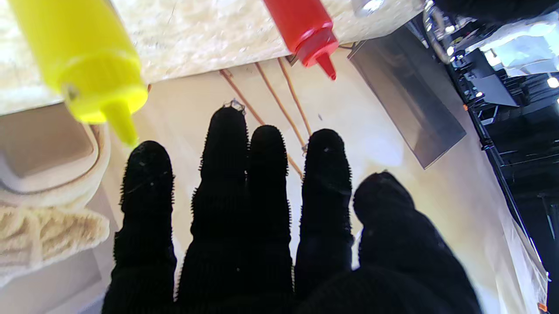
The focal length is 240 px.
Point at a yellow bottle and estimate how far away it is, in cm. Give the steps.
Location: (83, 56)
Edges: (46, 84), (133, 44)
Apparent size = √((133 − 46)² + (84 − 44)²) = 96 px
True size ≈ 4.5 cm
Depth = focal length × true size ÷ apparent size = 240 × 4.5 ÷ 96 = 11.2 cm
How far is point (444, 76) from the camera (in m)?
0.920
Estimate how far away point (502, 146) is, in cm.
413.7
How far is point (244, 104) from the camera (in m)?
0.504
